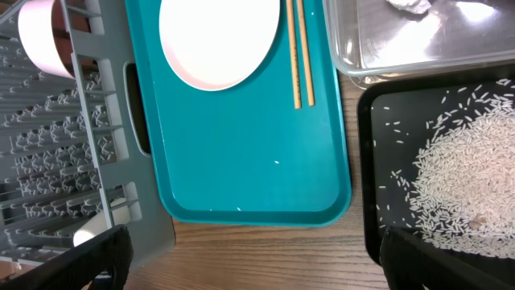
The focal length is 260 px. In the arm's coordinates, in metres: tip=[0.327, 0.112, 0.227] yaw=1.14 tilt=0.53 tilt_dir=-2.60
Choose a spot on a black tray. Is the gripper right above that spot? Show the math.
Black tray: pixel (412, 96)
Where the gripper would land: (341, 150)
Error right in the image ≈ 0.065 m
Error up in the image ≈ 0.058 m
Image right, in the arm's axes = (cos(yaw), sin(yaw)) = (cos(1.14), sin(1.14)) = (0.418, 0.909)
Image up, in the arm's axes = (-sin(yaw), cos(yaw)) = (-0.909, 0.418)
Move = error right × image right + error up × image up = 0.065 × (0.418, 0.909) + 0.058 × (-0.909, 0.418) = (-0.026, 0.083) m
Target = tip + move = (0.327, 0.112) + (-0.026, 0.083) = (0.301, 0.195) m
Distance to move = √((-0.026)² + 0.083²) = 0.087 m
Lined up (within 0.02 m)? 0.087 ≥ 0.02, so no
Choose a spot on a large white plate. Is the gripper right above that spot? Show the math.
Large white plate: pixel (217, 32)
Where the gripper would land: (341, 150)
Error right in the image ≈ -0.171 m
Error up in the image ≈ 0.147 m
Image right, in the arm's axes = (cos(yaw), sin(yaw)) = (cos(1.14), sin(1.14)) = (0.418, 0.909)
Image up, in the arm's axes = (-sin(yaw), cos(yaw)) = (-0.909, 0.418)
Move = error right × image right + error up × image up = -0.171 × (0.418, 0.909) + 0.147 × (-0.909, 0.418) = (-0.205, -0.094) m
Target = tip + move = (0.327, 0.112) + (-0.205, -0.094) = (0.122, 0.018) m
Distance to move = √((-0.205)² + (-0.094)²) = 0.226 m
Lined up (within 0.02 m)? 0.226 ≥ 0.02, so no
